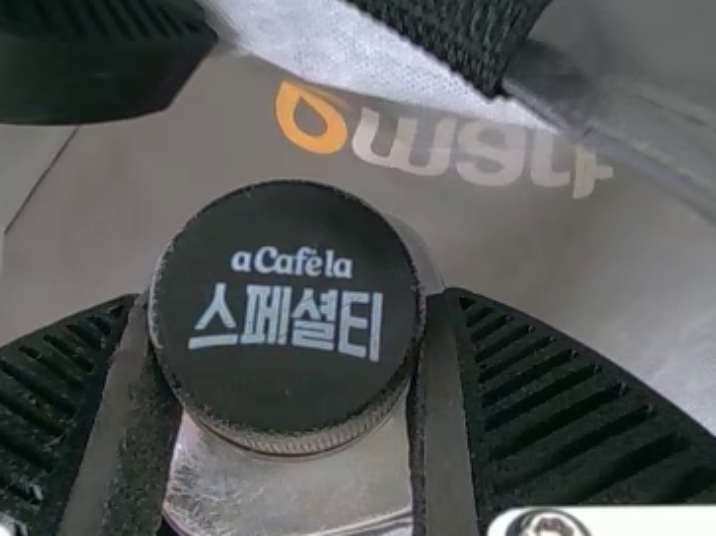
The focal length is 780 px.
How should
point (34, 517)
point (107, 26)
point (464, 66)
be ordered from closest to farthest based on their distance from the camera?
point (34, 517), point (464, 66), point (107, 26)

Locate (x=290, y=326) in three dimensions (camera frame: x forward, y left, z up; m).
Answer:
(0.103, 0.009, -0.008)

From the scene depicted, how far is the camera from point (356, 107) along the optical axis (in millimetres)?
350

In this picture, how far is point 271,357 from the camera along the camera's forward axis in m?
0.102

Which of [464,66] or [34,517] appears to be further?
[464,66]

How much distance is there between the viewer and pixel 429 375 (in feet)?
0.327

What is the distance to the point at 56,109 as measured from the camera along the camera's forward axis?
5.35 inches

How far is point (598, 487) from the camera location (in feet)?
0.262

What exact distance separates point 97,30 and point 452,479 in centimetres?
9.7

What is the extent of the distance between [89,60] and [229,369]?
0.064 metres

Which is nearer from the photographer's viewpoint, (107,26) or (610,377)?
(610,377)

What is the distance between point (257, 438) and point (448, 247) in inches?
9.39

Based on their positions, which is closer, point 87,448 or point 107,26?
point 87,448

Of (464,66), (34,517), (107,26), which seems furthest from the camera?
(107,26)

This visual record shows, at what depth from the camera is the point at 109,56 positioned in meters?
0.134

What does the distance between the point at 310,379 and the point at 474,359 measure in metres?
0.021

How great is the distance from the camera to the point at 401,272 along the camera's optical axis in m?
0.106

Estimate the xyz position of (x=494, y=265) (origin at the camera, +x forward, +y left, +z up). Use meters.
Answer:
(0.324, -0.057, 0.001)

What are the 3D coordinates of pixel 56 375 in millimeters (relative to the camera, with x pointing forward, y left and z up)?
(99, 39, -14)

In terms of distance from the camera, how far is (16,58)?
12.3 cm

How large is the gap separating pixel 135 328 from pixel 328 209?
32 millimetres

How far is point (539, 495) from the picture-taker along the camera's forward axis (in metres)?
0.078

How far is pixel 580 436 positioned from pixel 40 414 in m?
0.062
